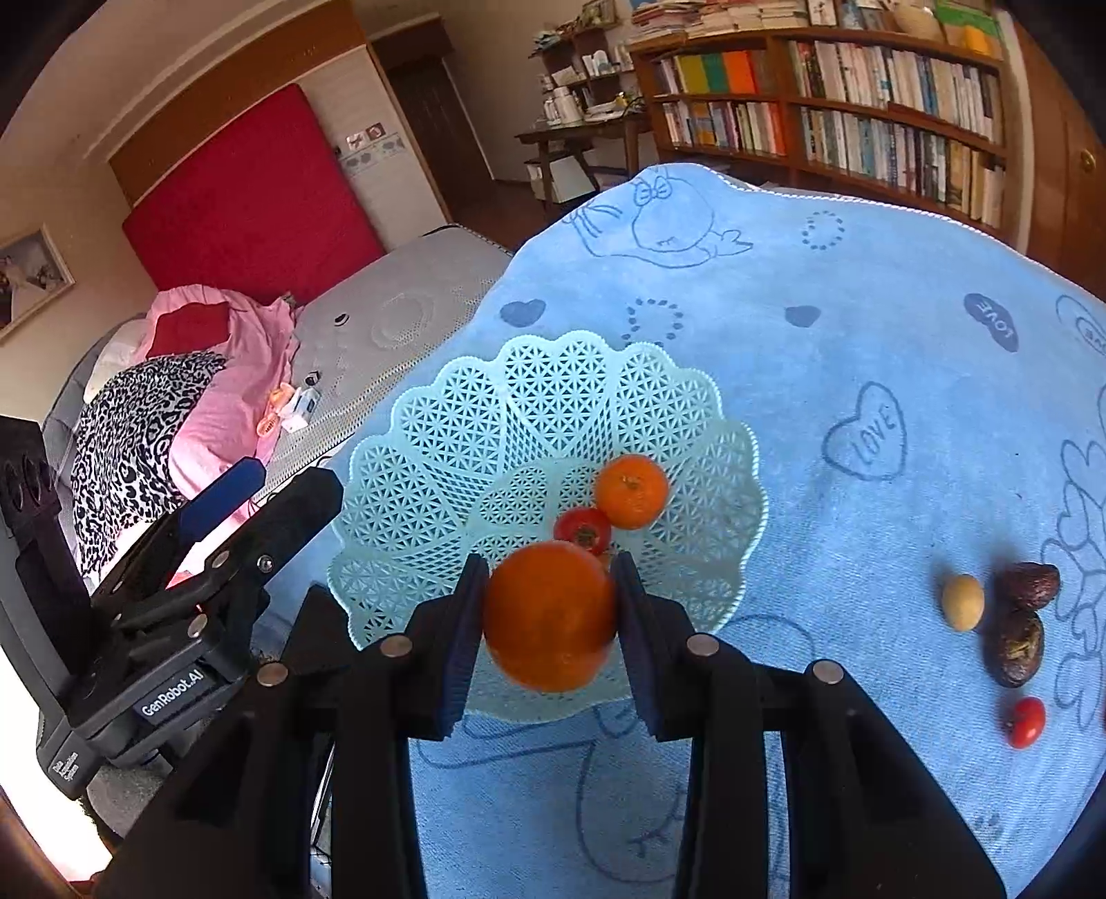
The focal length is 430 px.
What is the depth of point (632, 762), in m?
0.147
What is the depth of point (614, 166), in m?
2.421
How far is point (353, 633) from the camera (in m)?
0.161
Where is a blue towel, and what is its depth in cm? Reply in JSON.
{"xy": [863, 291], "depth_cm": 27.6}
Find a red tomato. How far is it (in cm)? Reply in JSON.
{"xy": [585, 529], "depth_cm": 20.4}
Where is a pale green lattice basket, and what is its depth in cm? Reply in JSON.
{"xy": [525, 414], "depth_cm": 27.4}
